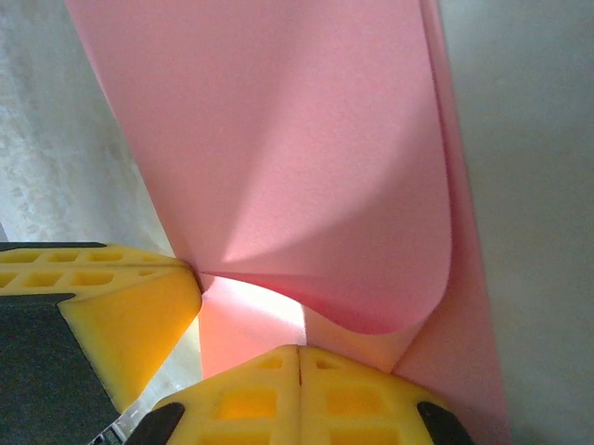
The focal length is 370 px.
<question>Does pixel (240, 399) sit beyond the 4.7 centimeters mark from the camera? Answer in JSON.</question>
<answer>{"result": true}</answer>
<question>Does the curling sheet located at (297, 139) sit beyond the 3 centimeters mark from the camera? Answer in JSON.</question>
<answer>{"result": true}</answer>
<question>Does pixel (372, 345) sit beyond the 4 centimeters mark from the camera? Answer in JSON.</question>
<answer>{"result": true}</answer>
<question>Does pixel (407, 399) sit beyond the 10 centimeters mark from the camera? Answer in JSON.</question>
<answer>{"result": false}</answer>
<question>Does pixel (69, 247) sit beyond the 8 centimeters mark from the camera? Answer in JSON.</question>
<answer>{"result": true}</answer>
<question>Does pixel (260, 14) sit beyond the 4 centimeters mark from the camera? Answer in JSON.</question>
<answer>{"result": true}</answer>
